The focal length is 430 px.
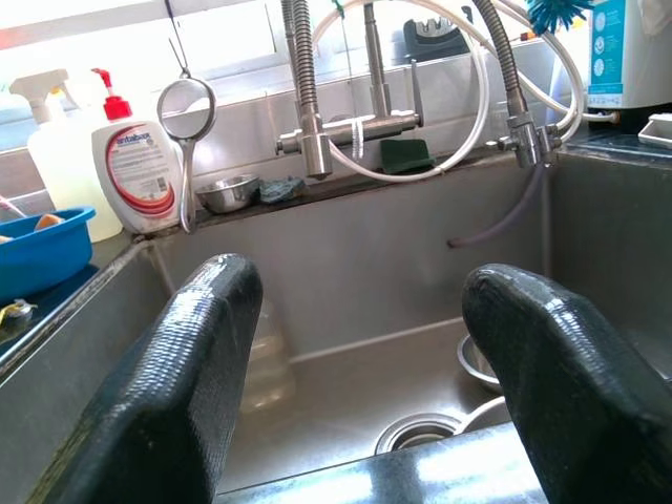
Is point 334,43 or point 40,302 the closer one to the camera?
point 40,302

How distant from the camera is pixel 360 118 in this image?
526 mm

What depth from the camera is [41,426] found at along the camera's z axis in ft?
0.881

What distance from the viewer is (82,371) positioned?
1.061 ft

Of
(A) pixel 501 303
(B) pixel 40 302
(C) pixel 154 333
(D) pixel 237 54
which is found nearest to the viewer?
(C) pixel 154 333

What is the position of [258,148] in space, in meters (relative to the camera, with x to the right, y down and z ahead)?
(-0.109, -0.135, 0.562)

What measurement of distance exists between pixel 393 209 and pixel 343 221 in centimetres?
6.6

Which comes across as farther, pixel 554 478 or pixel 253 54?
pixel 253 54

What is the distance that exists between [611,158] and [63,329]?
534 mm

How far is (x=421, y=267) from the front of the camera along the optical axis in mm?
578

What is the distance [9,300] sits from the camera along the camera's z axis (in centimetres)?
36.1

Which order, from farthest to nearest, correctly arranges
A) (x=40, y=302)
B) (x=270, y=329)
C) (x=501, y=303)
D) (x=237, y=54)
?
(x=237, y=54) > (x=270, y=329) > (x=40, y=302) > (x=501, y=303)

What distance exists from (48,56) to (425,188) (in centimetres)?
50.2

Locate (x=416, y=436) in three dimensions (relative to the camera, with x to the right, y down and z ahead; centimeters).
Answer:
(8.0, 19.8, 44.5)

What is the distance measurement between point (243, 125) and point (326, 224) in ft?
0.559

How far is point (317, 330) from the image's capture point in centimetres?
58.5

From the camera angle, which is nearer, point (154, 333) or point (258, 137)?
point (154, 333)

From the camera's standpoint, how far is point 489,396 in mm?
472

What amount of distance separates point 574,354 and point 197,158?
1.812 ft

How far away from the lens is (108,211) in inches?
20.39

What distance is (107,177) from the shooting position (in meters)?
0.494

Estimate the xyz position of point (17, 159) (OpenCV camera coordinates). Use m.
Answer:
(-0.407, -0.114, 0.527)

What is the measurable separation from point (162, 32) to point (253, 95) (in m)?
0.136
